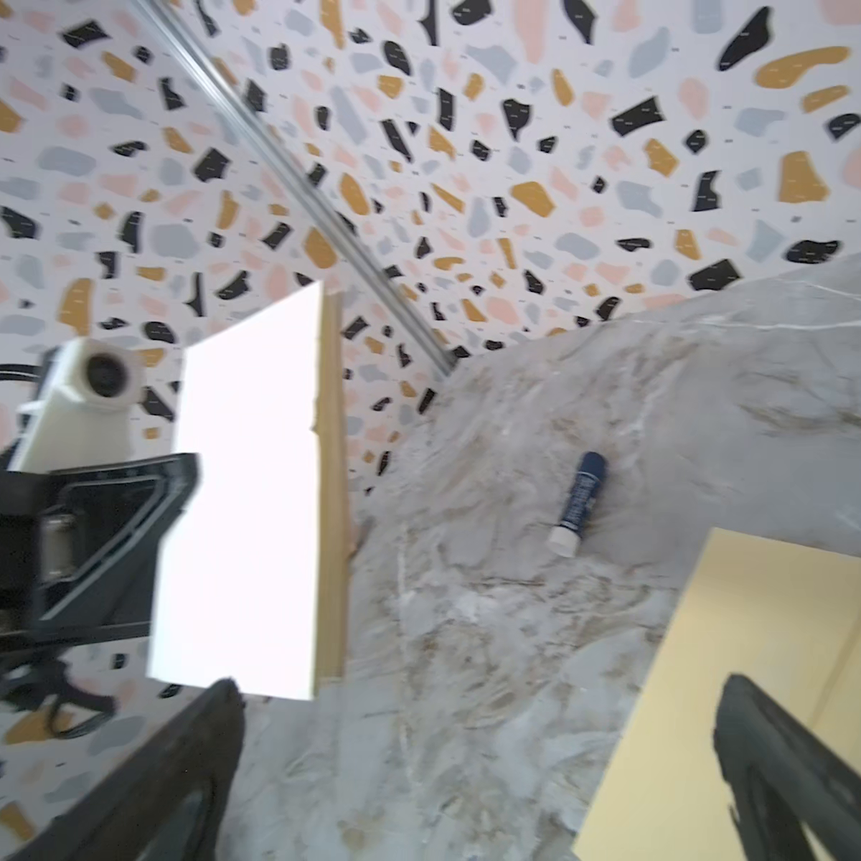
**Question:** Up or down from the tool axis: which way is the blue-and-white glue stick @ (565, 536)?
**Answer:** down

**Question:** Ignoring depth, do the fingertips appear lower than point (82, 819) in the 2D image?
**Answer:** no

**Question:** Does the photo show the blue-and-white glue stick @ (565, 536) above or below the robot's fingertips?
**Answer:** above

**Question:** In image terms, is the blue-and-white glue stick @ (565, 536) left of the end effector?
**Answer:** no

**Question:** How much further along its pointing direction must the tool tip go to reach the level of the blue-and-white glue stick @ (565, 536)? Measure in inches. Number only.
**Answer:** 11.0

